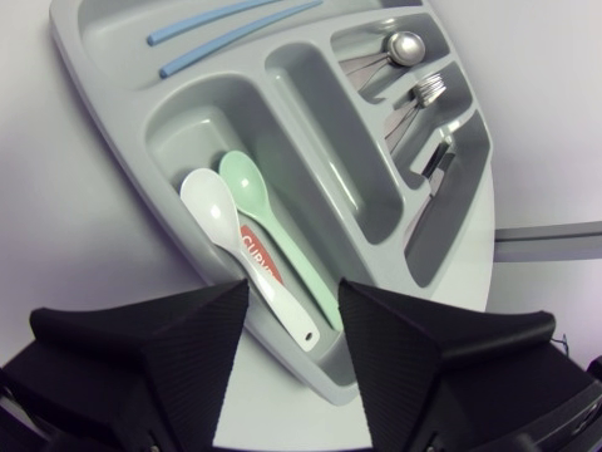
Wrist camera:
Tell me the distance from the camera to point [370, 107]. Round it.

16 cm

Which is the far one, point [312, 63] or point [478, 176]?

point [478, 176]

Which object, point [427, 112] or point [285, 62], has more distance to the camera?

point [427, 112]

Now find how far point [370, 107] is from point [285, 62]. Round it.

6 cm

Report the depth value at point [390, 259]. Round it.

17 cm

Let me know the depth of point [315, 102]. Round it.

16 cm

